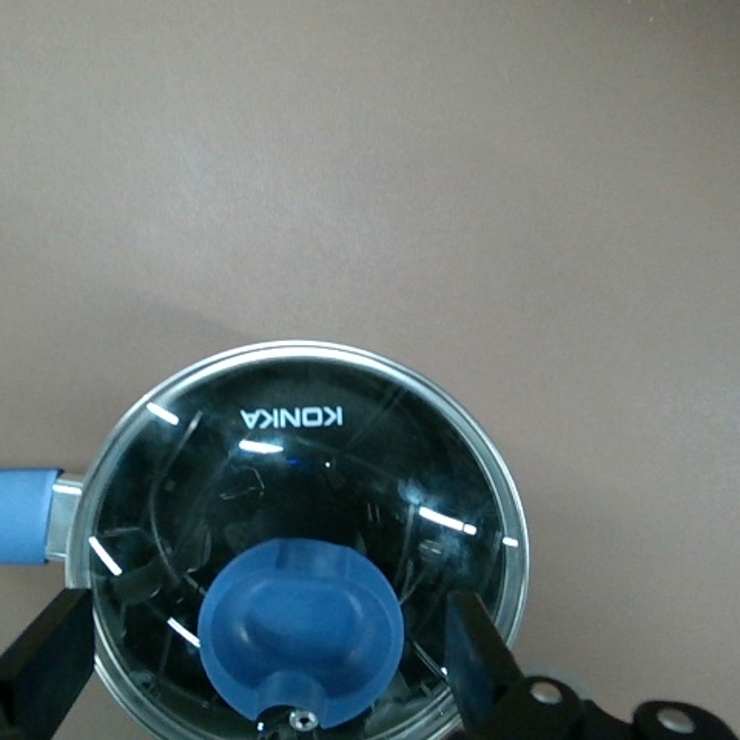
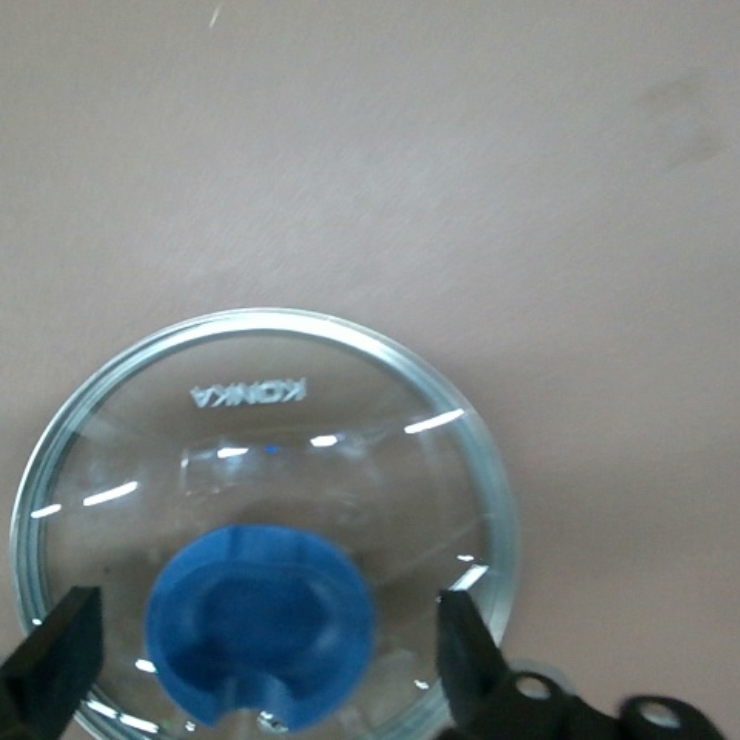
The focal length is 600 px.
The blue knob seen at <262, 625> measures 3 inches across.
